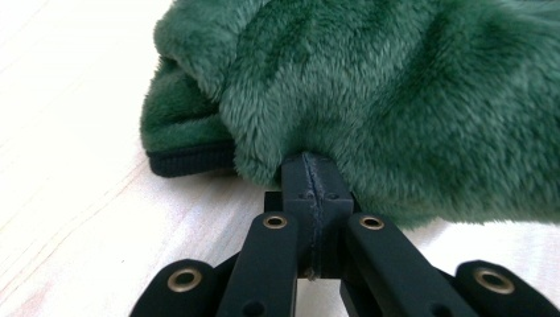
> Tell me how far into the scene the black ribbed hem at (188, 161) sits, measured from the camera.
11 cm
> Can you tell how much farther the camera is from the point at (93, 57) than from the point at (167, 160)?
4 cm
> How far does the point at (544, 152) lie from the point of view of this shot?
7 cm
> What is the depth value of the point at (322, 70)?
9 cm
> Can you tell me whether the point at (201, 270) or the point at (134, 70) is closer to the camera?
the point at (201, 270)
